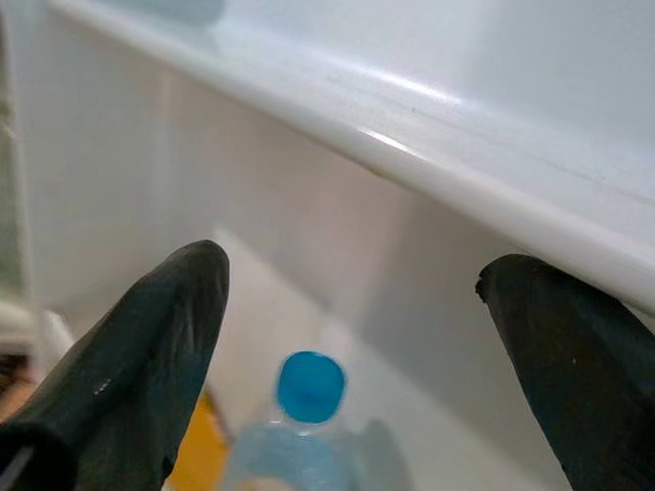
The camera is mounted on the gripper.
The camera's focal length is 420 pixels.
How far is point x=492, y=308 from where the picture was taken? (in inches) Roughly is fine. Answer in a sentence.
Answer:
Seen from the camera, point x=492, y=308 lies at a depth of 4 inches.
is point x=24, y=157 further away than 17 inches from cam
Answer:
no
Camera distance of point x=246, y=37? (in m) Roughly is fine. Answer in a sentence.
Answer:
The z-distance from the camera to point x=246, y=37 is 0.19 meters.
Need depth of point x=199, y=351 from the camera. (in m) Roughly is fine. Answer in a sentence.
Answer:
Point x=199, y=351 has a depth from the camera of 0.08 meters.
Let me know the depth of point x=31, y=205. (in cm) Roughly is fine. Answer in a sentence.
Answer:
The camera is separated from point x=31, y=205 by 26 centimeters.
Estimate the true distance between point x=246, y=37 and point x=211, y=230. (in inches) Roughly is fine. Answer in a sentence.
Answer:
The Euclidean distance from point x=246, y=37 to point x=211, y=230 measures 5 inches.
